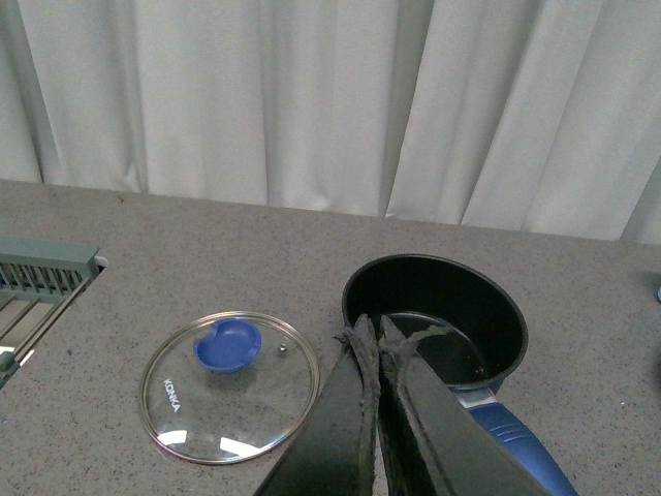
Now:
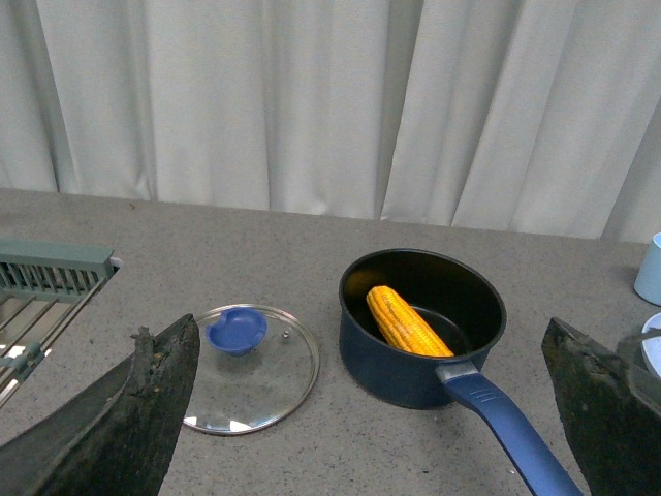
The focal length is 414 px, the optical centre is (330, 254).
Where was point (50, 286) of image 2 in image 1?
[31, 285]
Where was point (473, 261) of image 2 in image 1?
[485, 265]
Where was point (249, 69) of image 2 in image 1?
[246, 53]
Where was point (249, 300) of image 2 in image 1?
[243, 306]
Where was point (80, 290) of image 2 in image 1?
[63, 290]
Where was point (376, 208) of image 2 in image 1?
[381, 204]
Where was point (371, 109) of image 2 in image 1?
[378, 98]
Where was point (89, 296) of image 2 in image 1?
[72, 296]
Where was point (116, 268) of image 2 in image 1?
[101, 267]
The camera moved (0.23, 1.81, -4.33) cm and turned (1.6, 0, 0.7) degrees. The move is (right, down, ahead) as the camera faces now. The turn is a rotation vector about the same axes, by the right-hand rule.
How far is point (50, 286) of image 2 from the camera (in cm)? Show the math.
In image 1: (31, 285)
Lens distortion: small
Without the rotation = (31, 285) rotated by (-1.6, 0, -0.7) degrees = (31, 300)
Disparity in x = 31 - 50 = -19 px
Pixels from centre = 31 - 330 = -299 px
Depth = (focal length · move right - pixels from centre · move ahead) / disparity = (414 · 0.23 - (-299) · (-4.33)) / (-19) = (95.22 - 1294.67) / (-19) = -1199.45 / (-19) = 63.1 cm
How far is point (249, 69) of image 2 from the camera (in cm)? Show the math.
In image 1: (246, 53)
Lens distortion: small
Without the rotation = (246, 53) rotated by (-1.6, 0, -0.7) degrees = (245, 68)
Disparity in x = 245 - 249 = -4 px, too small to triangulate
Estimated depth ≈ 60.2 cm
